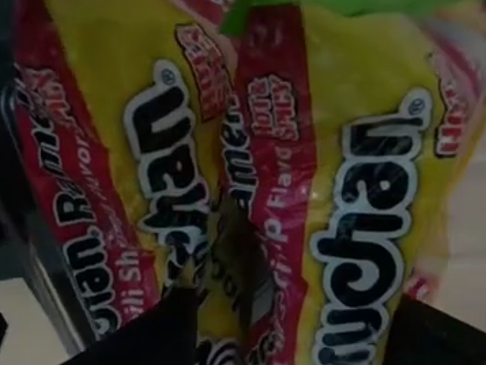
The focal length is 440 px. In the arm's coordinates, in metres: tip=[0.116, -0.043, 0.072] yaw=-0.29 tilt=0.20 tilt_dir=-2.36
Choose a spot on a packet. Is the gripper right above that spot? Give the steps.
Packet: at (364, 87)
Spot straight below the gripper: (291, 309)
Error right in the picture ~ 0.010 m
Error up in the picture ~ 0.055 m
Picture right, in the arm's axes = (cos(yaw), sin(yaw)) = (cos(-0.29), sin(-0.29)) = (0.958, -0.286)
Picture up, in the arm's axes = (-sin(yaw), cos(yaw)) = (0.286, 0.958)
Move = error right * picture right + error up * picture up = 0.010 * (0.958, -0.286) + 0.055 * (0.286, 0.958) = (0.025, 0.050) m
New position = tip + move = (0.116, -0.043) + (0.025, 0.050) = (0.141, 0.007) m
Distance to move = sqrt(0.025**2 + 0.050**2) = 0.056 m
Lined up (within 0.02 m)? 0.056 >= 0.02, so no
